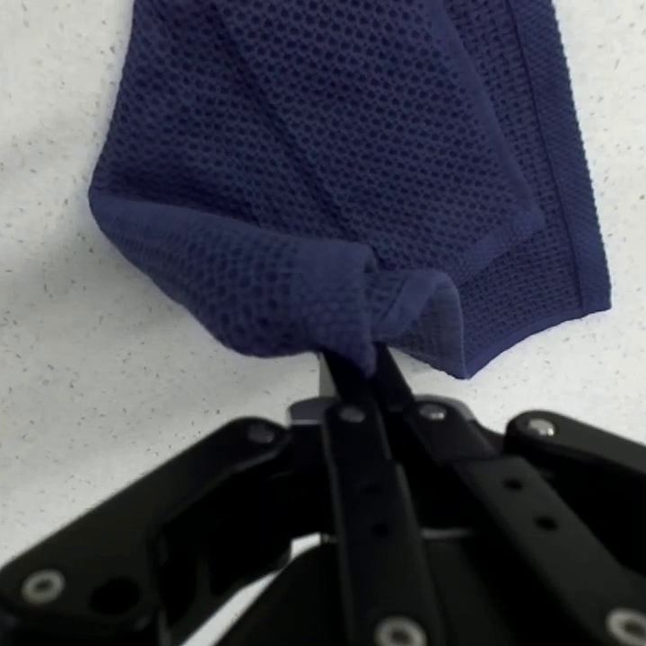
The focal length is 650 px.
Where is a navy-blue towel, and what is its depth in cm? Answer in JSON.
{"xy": [344, 194], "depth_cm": 30.6}
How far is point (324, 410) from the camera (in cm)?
12.8
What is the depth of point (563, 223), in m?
0.329
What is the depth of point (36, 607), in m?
0.081
